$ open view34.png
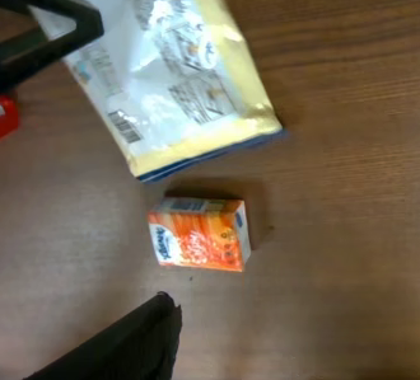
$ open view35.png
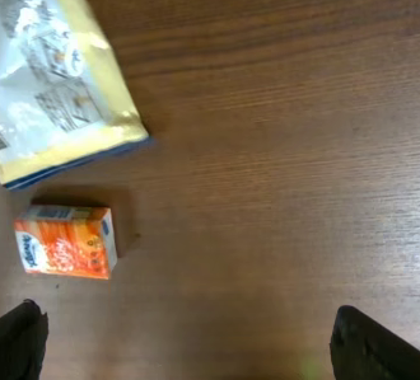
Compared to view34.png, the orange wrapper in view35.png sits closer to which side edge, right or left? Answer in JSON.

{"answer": "left"}

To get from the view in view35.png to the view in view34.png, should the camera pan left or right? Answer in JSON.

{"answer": "left"}

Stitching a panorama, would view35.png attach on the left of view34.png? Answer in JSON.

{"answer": "no"}

